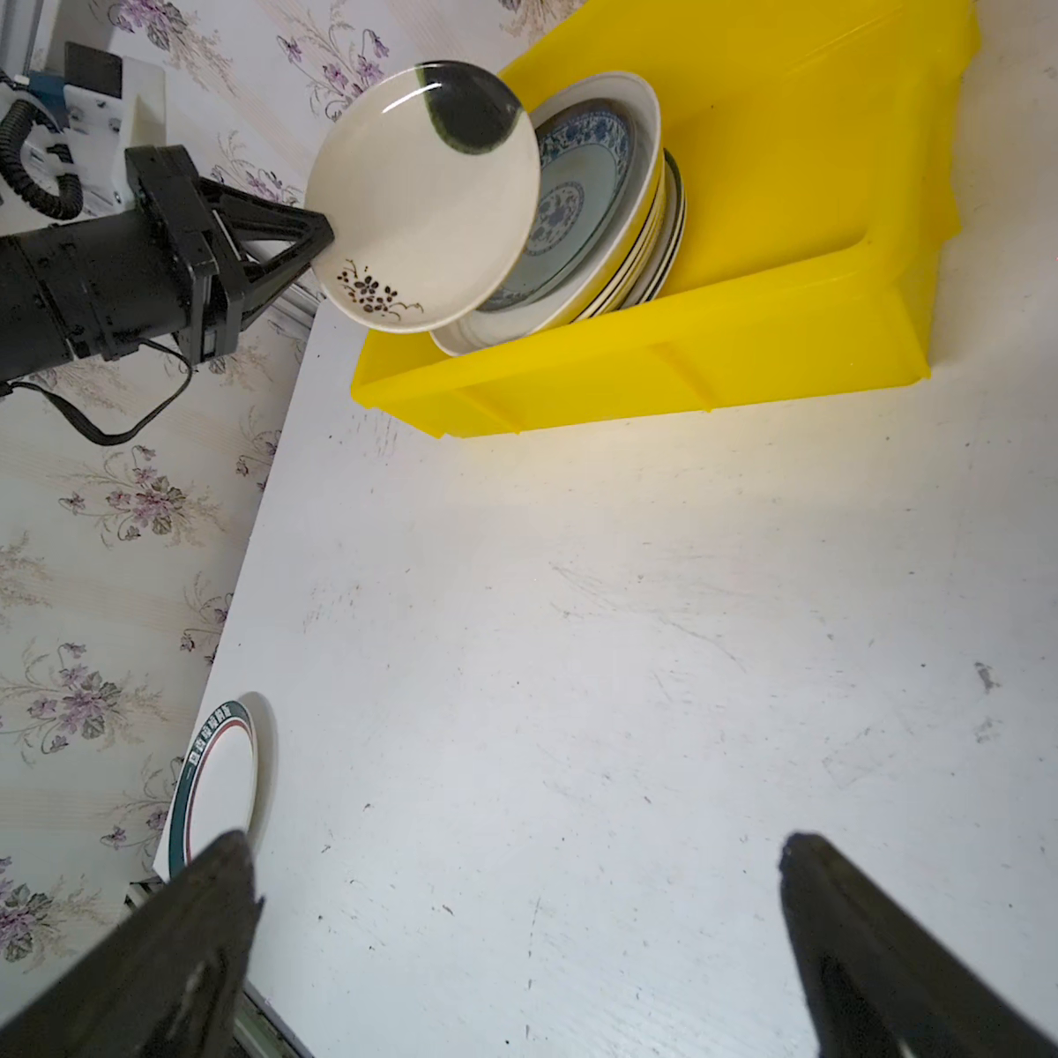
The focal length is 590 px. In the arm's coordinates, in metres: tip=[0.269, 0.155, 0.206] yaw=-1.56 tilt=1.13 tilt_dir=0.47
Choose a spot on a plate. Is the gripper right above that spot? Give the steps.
Plate: pixel (427, 174)
Where the gripper would land: (868, 856)
Gap right in the image: about -0.114 m
Gap up in the image: about 0.344 m
Image right, in the arm's axes = (cos(yaw), sin(yaw)) = (cos(-1.56), sin(-1.56)) = (0.011, -1.000)
Image up, in the arm's axes = (-sin(yaw), cos(yaw)) = (1.000, 0.011)
Move = gap right * image right + gap up * image up = -0.114 * (0.011, -1.000) + 0.344 * (1.000, 0.011) = (0.343, 0.118) m
Target = tip + move = (0.269, 0.155) + (0.343, 0.118) = (0.612, 0.273) m
Distance to move = sqrt(0.343^2 + 0.118^2) = 0.363 m
Lined up (within 0.02 m)? 0.363 >= 0.02, so no
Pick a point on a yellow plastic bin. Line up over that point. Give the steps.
Yellow plastic bin: pixel (809, 97)
Where the gripper would land: (868, 856)
Gap right in the image: about 0.069 m, after correcting for the viewing angle (in raw pixels, the point is left of the landing spot)
Gap up in the image: about 0.368 m
Image right, in the arm's axes = (cos(yaw), sin(yaw)) = (cos(-1.56), sin(-1.56)) = (0.011, -1.000)
Image up, in the arm's axes = (-sin(yaw), cos(yaw)) = (1.000, 0.011)
Move = gap right * image right + gap up * image up = 0.069 * (0.011, -1.000) + 0.368 * (1.000, 0.011) = (0.369, -0.065) m
Target = tip + move = (0.269, 0.155) + (0.369, -0.065) = (0.638, 0.090) m
Distance to move = sqrt(0.369^2 + (-0.065)^2) = 0.375 m
Lined up before the move (within 0.02 m)? 0.375 >= 0.02, so no
